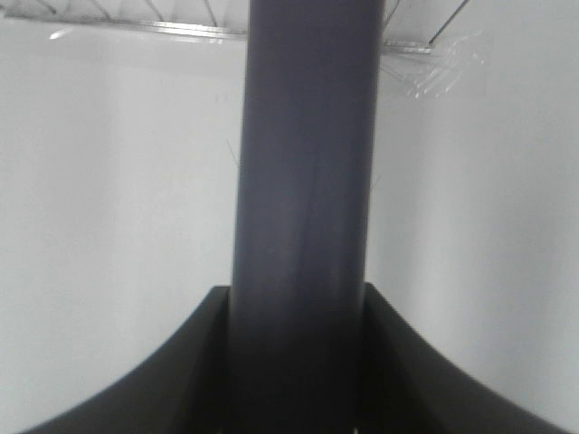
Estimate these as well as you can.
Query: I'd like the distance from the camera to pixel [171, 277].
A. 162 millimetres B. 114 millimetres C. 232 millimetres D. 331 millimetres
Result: D. 331 millimetres
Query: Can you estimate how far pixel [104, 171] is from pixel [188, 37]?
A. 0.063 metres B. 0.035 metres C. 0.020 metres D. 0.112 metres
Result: D. 0.112 metres
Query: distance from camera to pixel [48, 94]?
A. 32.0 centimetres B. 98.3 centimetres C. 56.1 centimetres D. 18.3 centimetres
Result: A. 32.0 centimetres
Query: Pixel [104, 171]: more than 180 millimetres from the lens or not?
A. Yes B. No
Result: A. Yes
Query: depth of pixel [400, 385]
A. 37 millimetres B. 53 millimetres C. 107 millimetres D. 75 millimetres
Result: D. 75 millimetres
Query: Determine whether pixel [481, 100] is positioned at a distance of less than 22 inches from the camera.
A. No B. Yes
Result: B. Yes
